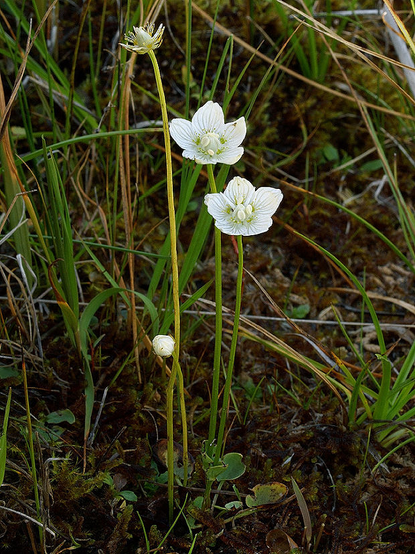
1. Tell me how far it is between the white flower at x=243, y=208 and point x=29, y=438. Report lengths in cm.
Around 13.6 centimetres.
2. How much distance separates the camera from the white flower at x=243, y=208? Report lengths in cm.
The camera is 28.4 centimetres from the white flower at x=243, y=208.
3. How far are point x=195, y=130 and point x=41, y=367 from each other? Report lengths in cm.
It's about 14.8 centimetres.
4. Check: point x=195, y=130 nearer than 70 centimetres to camera? True or false?
true
5. What depth does the camera see point x=41, y=367 at? Report lengths in cm.
Around 37.5 centimetres.
6. From the camera, how far is point x=29, y=438? Report lengths in cm.
It's about 33.2 centimetres away.
7. depth of point x=143, y=372
Report lengths in cm.
Close to 38.2 centimetres.
